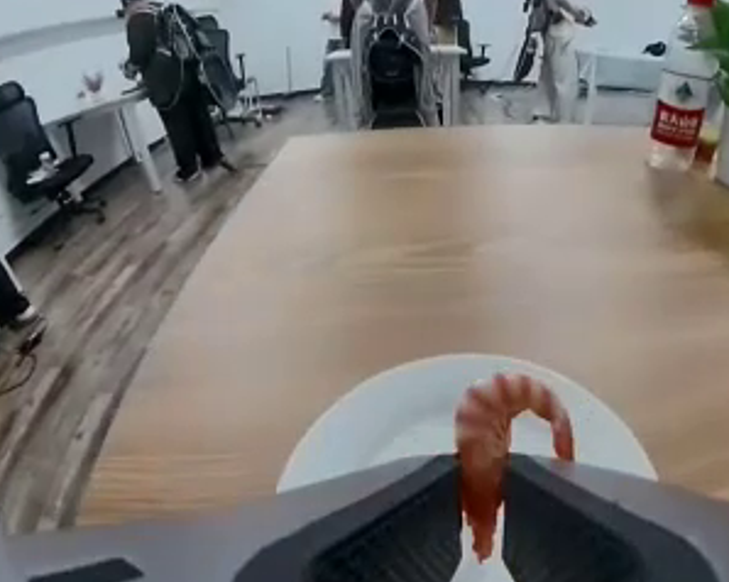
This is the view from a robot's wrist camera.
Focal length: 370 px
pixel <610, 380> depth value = 18.7cm
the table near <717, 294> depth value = 21.0cm
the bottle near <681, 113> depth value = 33.5cm
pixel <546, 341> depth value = 22.4cm
